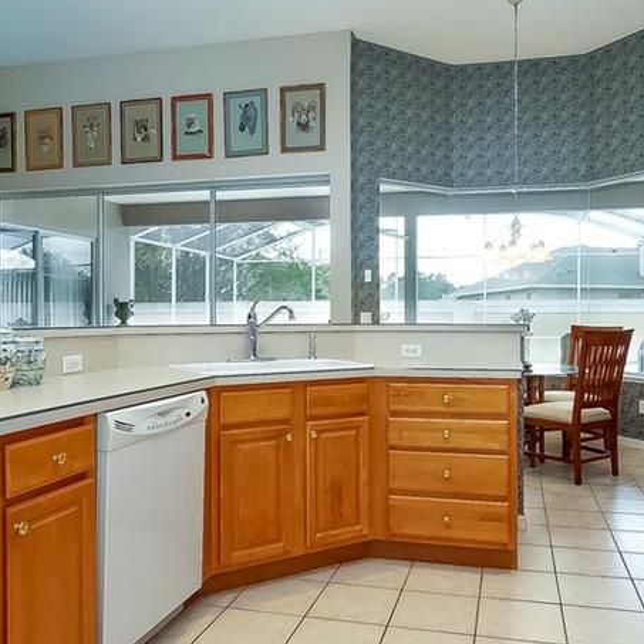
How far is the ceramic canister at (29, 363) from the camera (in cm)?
213.5
